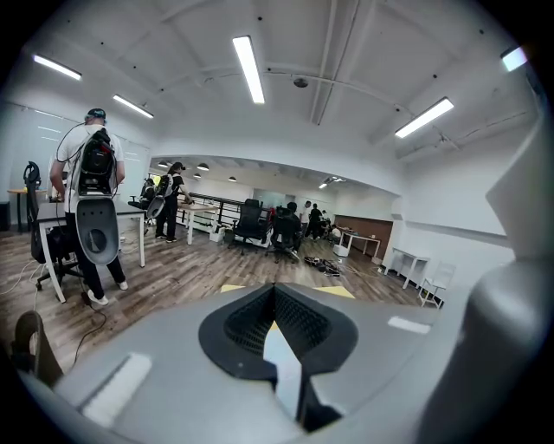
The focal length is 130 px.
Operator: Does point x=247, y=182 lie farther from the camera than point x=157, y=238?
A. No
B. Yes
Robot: B. Yes
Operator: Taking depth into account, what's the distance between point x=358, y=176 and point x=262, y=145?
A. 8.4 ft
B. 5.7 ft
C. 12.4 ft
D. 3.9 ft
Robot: A. 8.4 ft
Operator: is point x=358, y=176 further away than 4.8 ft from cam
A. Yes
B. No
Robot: A. Yes
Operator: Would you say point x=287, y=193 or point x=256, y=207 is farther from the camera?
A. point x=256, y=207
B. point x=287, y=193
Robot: B. point x=287, y=193
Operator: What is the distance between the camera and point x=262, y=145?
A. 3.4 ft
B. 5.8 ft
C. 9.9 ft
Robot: C. 9.9 ft
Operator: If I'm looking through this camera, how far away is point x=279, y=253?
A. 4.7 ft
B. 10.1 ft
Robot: B. 10.1 ft
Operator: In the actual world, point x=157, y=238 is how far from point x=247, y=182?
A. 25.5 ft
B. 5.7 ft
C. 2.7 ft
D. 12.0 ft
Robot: D. 12.0 ft
